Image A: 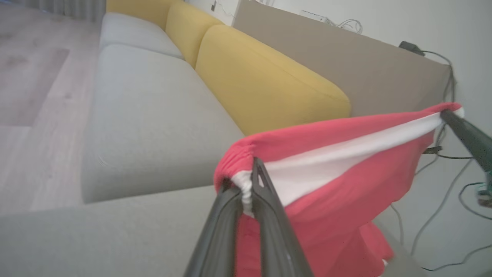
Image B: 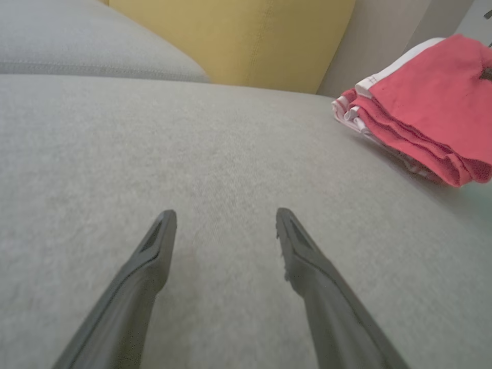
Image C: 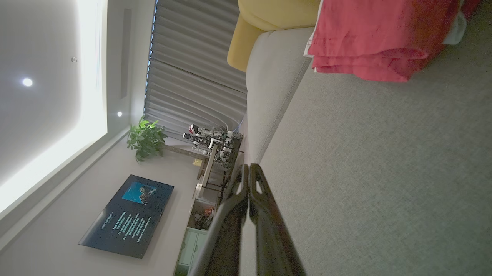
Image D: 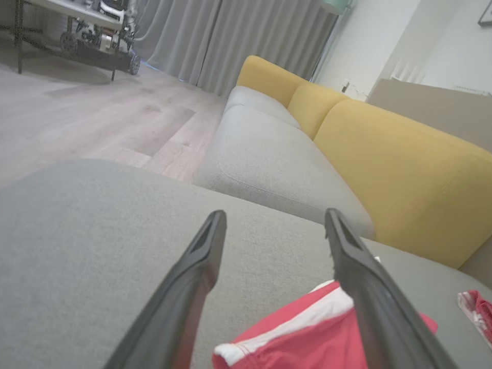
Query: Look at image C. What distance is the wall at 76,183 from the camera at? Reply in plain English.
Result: It's about 269.3 centimeters away.
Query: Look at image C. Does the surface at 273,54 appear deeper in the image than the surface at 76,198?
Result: No
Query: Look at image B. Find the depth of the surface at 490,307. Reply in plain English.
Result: I'd estimate 15.9 centimeters.
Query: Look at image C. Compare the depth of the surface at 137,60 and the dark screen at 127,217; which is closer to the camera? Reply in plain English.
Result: The dark screen at 127,217 is in front.
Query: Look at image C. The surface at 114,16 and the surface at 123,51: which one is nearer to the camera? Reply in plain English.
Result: The surface at 114,16 is nearer the lens.
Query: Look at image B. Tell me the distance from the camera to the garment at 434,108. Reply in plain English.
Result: Around 27.3 centimeters.
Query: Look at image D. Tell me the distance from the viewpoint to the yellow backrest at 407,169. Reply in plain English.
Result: Depth: 77.0 centimeters.
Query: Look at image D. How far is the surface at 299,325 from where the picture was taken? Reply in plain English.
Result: About 22.1 centimeters.
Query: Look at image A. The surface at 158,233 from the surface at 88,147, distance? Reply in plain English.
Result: It comes to 37.3 centimeters.
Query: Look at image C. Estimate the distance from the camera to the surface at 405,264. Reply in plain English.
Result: 13.6 centimeters.
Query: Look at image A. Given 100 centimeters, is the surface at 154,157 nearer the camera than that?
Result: Yes
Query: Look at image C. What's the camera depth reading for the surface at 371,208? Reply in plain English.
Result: Its depth is about 16.9 centimeters.
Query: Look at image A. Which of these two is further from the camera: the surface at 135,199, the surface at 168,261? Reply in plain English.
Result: the surface at 135,199
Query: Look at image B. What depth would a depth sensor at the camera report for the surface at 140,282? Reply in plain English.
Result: About 7.0 centimeters.
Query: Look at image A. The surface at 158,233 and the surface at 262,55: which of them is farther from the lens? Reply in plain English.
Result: That would be the surface at 262,55.
